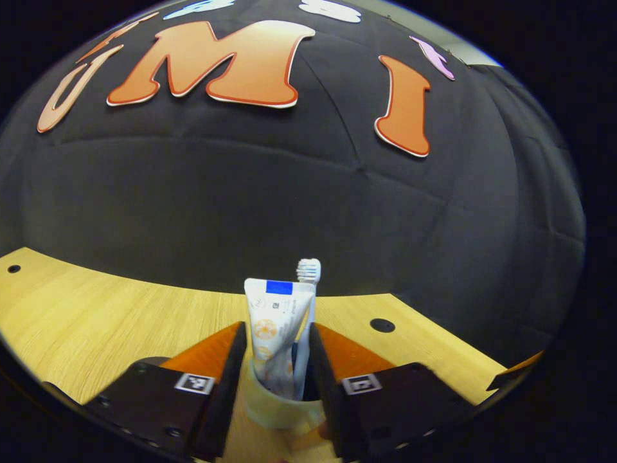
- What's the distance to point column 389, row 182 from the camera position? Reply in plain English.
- Point column 389, row 182 lies at roughly 426 millimeters from the camera.
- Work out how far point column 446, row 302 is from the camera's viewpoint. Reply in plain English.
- The camera sees point column 446, row 302 at a depth of 588 millimeters.
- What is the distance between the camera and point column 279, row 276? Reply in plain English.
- Along the camera's viewing axis, point column 279, row 276 is 424 millimeters out.
